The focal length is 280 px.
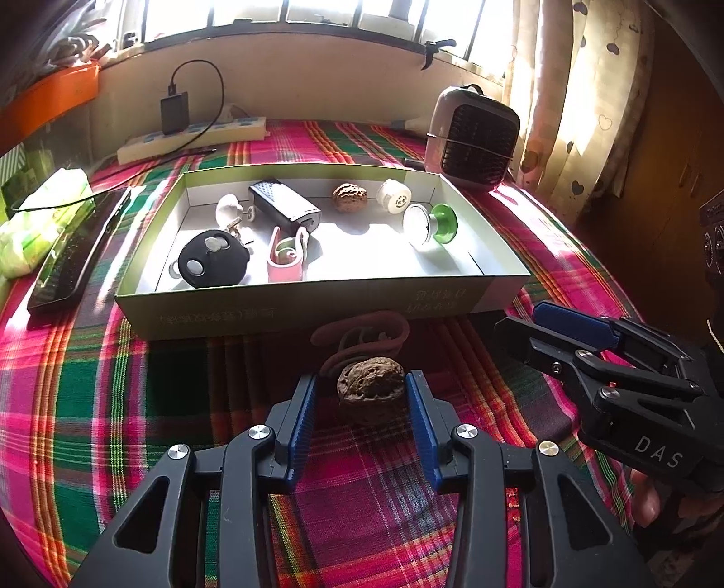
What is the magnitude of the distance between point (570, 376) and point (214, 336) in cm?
16.8

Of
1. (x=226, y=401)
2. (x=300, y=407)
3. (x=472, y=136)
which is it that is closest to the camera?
(x=300, y=407)

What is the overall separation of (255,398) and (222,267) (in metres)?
0.077

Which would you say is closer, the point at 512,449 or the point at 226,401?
the point at 512,449

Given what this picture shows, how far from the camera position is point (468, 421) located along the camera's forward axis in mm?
128

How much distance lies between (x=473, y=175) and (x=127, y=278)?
1.215ft

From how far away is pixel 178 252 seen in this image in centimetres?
16.6

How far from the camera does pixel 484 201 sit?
0.321m

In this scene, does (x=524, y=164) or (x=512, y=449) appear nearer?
(x=512, y=449)

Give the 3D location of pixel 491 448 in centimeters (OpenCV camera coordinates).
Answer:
(3.8, 4.1, 6.8)

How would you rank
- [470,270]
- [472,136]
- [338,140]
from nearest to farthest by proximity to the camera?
[470,270] < [472,136] < [338,140]

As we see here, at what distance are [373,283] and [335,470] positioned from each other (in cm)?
8.6

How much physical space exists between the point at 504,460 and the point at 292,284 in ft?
0.342

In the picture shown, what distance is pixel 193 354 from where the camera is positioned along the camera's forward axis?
0.411 ft

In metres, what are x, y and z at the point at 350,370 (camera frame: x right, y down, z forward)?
(-0.005, 0.027, 0.118)

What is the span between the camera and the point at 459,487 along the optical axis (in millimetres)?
63

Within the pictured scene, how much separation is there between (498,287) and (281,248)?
14.1cm

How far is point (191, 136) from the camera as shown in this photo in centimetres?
30.0

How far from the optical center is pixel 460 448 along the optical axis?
72 mm

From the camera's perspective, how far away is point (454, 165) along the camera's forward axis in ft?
0.992

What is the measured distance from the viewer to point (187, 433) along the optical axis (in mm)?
100

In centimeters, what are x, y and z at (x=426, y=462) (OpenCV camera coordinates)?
(2.0, 4.8, 7.6)

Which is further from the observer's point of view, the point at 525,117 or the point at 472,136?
the point at 525,117
